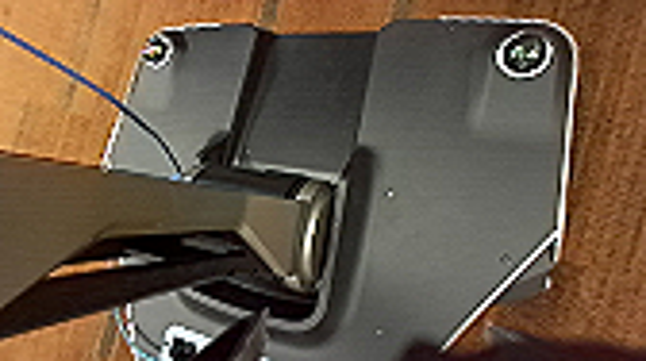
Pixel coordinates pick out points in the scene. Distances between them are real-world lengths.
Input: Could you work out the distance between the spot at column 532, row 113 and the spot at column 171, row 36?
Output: 53.7 cm
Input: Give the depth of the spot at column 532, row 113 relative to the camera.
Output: 37.8 cm
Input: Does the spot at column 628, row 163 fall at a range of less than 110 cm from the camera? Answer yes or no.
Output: yes
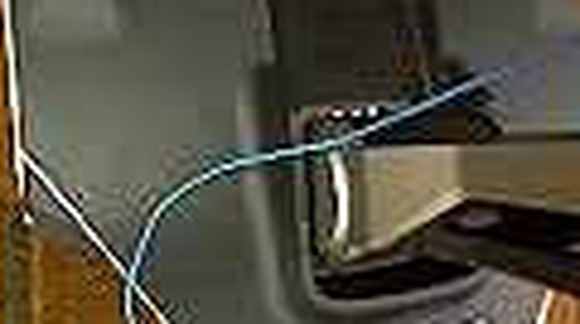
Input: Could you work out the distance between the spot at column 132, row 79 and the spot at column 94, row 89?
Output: 3.3 cm
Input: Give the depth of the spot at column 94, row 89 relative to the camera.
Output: 36.4 cm
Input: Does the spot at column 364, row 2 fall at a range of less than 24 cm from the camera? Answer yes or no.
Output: no
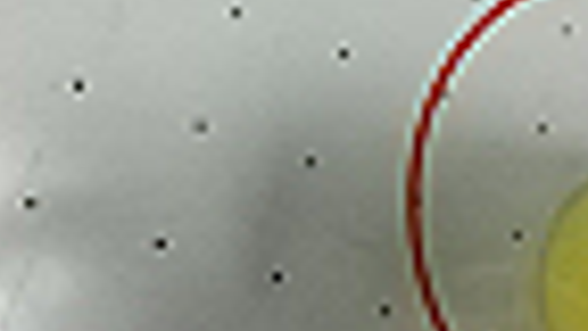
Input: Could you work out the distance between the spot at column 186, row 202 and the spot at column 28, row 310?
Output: 3.7 cm
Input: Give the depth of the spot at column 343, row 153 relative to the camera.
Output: 17.2 cm
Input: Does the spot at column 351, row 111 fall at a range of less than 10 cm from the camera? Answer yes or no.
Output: no
